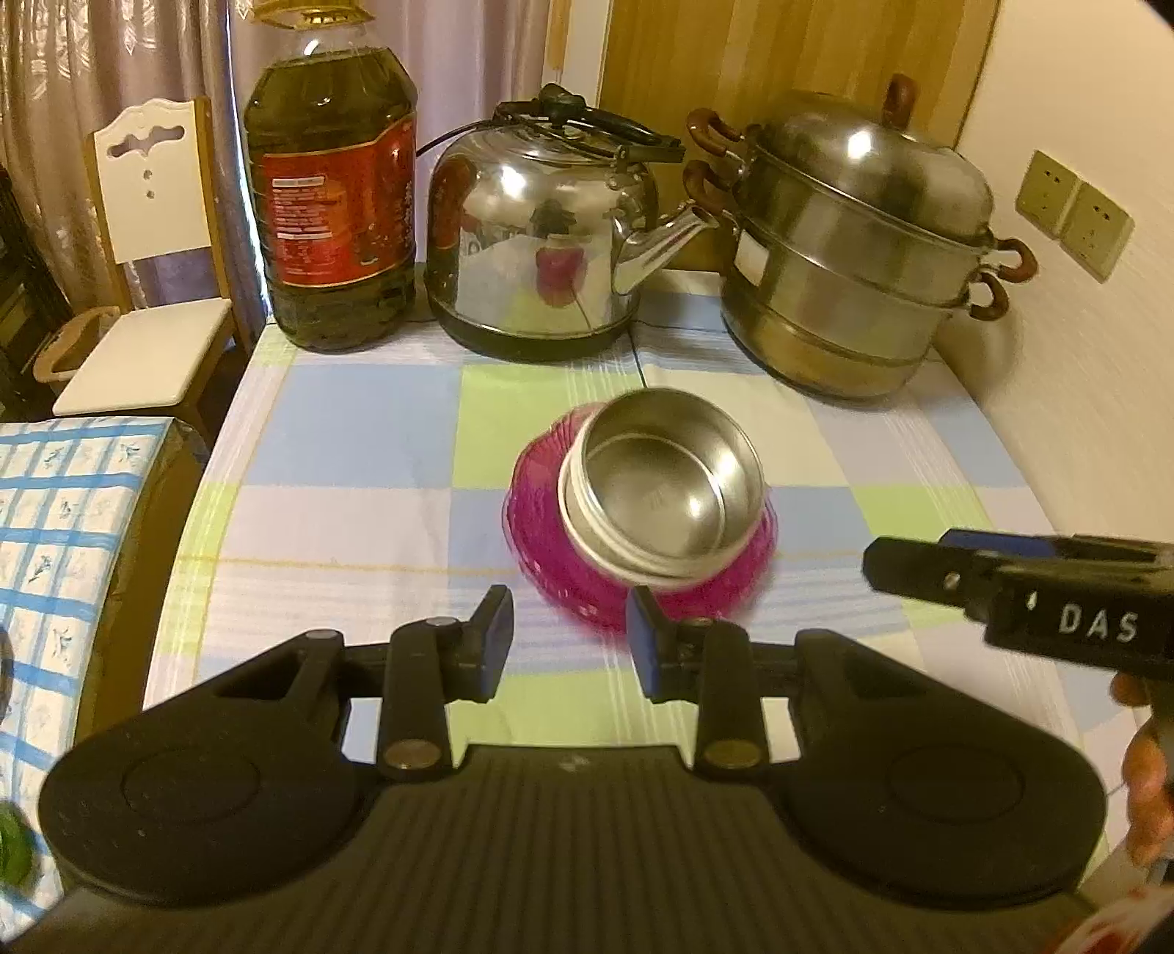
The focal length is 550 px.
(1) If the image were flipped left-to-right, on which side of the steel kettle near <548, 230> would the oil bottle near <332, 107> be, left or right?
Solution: Right
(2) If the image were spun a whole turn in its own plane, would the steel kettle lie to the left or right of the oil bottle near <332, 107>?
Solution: Right
